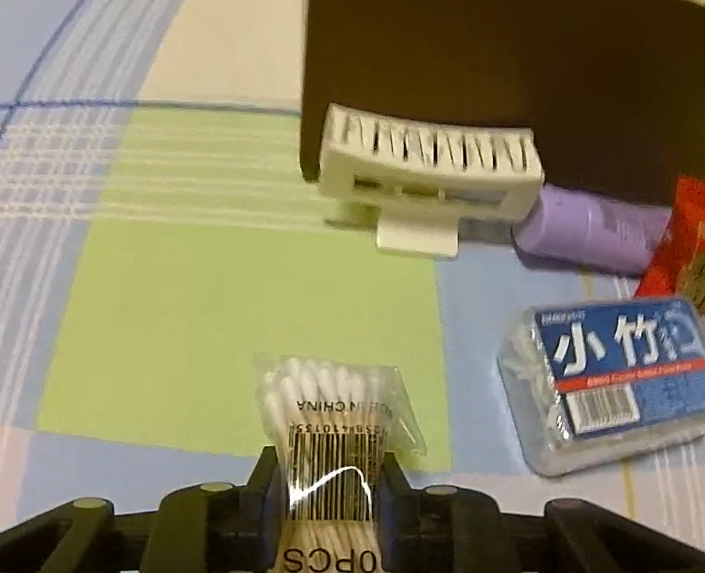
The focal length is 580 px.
At what distance from the camera does the spot at (533, 508) appear? No need to be exact.
=> The depth of the spot at (533, 508) is 7 inches.
Looking at this photo, what's the depth of the spot at (599, 311)? No need to be exact.
=> Along the camera's viewing axis, the spot at (599, 311) is 8 inches out.
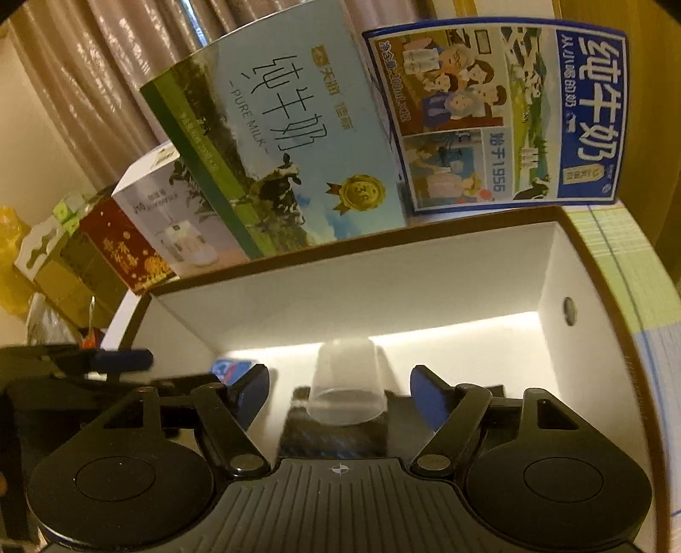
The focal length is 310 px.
At what distance from the camera does the spot at (134, 184) appear? No need to be exact.
=> The depth of the spot at (134, 184) is 12 inches.
Looking at this photo, what's the depth of the spot at (478, 140)? No need to be exact.
=> Along the camera's viewing axis, the spot at (478, 140) is 11 inches out.
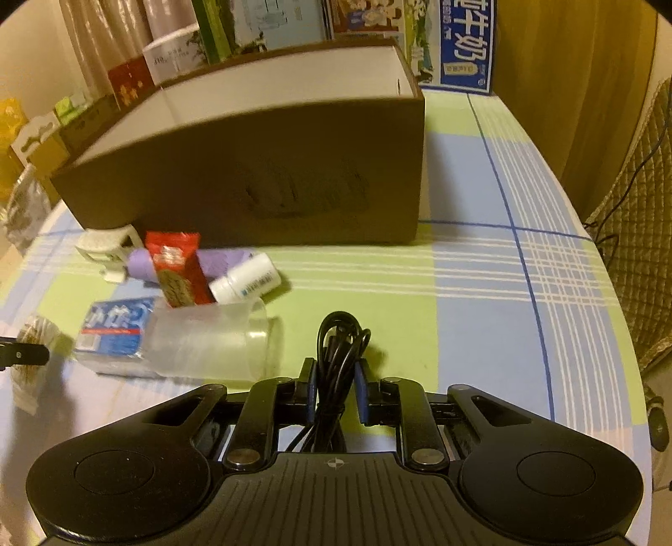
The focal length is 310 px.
At what distance from the camera does the spot at (476, 129) appear? No need to be exact.
=> The depth of the spot at (476, 129) is 14 inches.
Looking at this photo, what's the depth of the spot at (565, 381)? No need to be exact.
=> Along the camera's viewing axis, the spot at (565, 381) is 6 inches out.
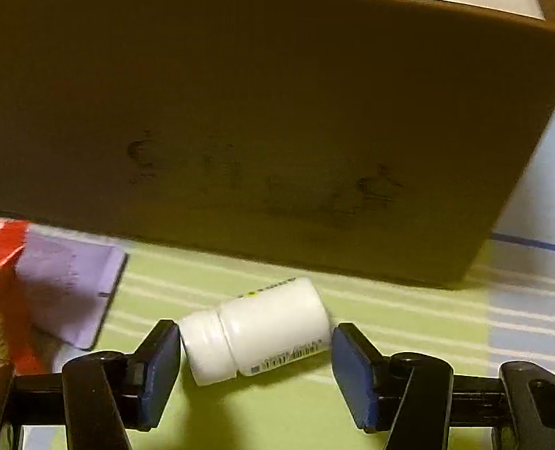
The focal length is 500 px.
At what distance from the camera does the spot at (383, 165) appear? No need to be exact.
=> The depth of the spot at (383, 165) is 6 inches.
Looking at this photo, what's the depth of the spot at (493, 334)? No need to be exact.
=> Along the camera's viewing axis, the spot at (493, 334) is 7 inches out.
